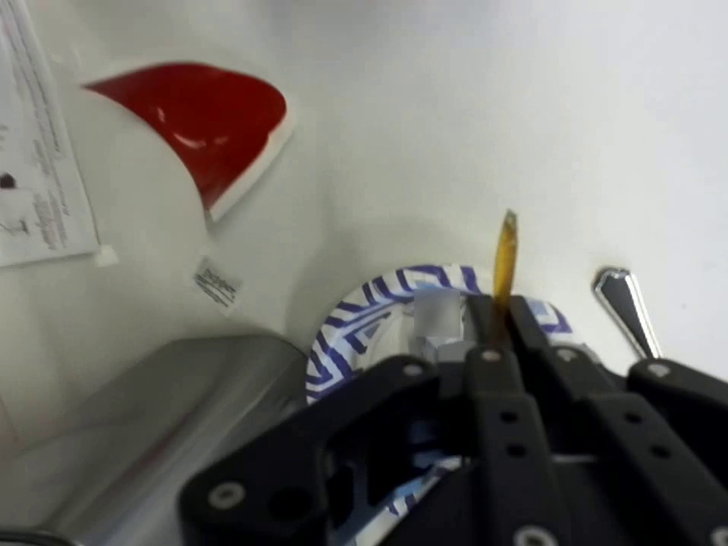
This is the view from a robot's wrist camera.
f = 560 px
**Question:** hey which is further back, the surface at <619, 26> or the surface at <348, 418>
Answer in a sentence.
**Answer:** When the surface at <619, 26> and the surface at <348, 418> are compared by camera distance, the farther is the surface at <619, 26>.

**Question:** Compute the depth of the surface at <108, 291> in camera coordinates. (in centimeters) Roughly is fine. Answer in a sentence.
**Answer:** In this image, the depth of the surface at <108, 291> is roughly 35 cm.

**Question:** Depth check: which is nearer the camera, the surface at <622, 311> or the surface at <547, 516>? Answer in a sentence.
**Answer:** Measured from the camera, the closer of the surface at <622, 311> and the surface at <547, 516> is the surface at <547, 516>.

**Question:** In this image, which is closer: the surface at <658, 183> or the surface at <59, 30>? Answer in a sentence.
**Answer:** Checking the surface at <658, 183> against the surface at <59, 30>, the one with less depth is the surface at <658, 183>.

